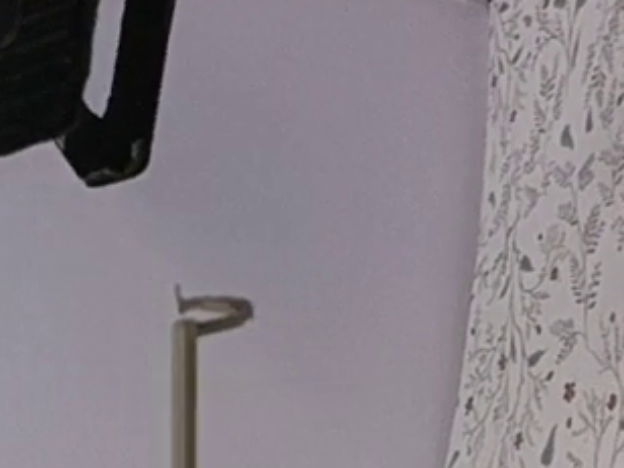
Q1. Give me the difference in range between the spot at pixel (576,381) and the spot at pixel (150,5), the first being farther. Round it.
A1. 33 cm

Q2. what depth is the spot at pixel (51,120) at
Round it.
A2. 10 cm

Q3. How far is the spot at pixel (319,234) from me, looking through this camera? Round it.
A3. 75 cm

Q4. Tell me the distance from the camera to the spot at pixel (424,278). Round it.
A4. 75 cm

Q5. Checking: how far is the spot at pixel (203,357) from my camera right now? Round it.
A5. 69 cm

